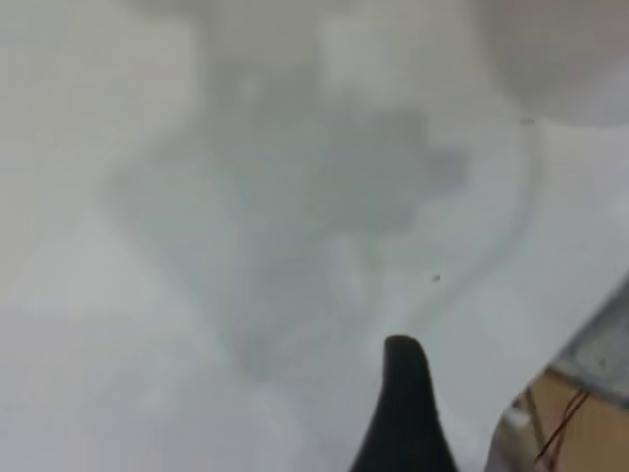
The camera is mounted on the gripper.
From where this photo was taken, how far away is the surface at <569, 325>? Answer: It's about 326 mm away.
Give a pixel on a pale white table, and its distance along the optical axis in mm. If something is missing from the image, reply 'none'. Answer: <197, 197>, 265 mm
